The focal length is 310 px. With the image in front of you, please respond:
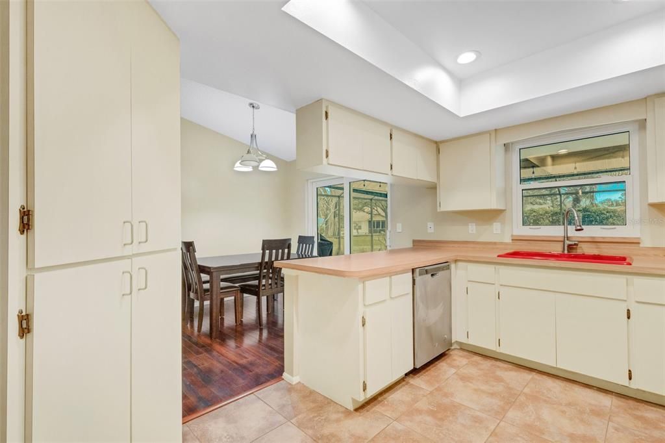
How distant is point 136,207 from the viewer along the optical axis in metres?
1.23

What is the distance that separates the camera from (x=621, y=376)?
2010 millimetres

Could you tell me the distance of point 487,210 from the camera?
10.1 feet

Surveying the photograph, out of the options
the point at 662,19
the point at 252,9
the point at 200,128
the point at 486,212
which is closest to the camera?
the point at 252,9

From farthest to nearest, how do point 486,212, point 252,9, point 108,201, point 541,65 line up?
1. point 486,212
2. point 541,65
3. point 252,9
4. point 108,201

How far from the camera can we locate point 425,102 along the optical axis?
2.27 m

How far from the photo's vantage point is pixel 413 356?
2264 millimetres

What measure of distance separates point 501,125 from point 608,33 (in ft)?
3.11

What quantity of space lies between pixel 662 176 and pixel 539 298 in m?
1.20

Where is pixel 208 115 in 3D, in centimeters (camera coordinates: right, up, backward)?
(-174, 149, -430)

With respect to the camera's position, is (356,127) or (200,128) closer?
(356,127)

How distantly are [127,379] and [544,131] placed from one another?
3.36 m

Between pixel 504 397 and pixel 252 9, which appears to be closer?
pixel 252 9

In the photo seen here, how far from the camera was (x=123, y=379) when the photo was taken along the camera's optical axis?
118cm

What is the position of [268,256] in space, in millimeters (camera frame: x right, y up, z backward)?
(-758, -419, -3623)

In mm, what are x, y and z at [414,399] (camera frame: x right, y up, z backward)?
(531, -1161, -1992)

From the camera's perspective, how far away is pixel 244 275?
4.27 meters

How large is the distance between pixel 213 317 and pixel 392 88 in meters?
2.74

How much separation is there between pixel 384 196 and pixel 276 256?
1.61 metres

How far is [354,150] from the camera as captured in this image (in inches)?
94.3

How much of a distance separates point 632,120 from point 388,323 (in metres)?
2.43

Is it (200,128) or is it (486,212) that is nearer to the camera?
(486,212)

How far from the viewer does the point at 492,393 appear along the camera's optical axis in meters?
2.05
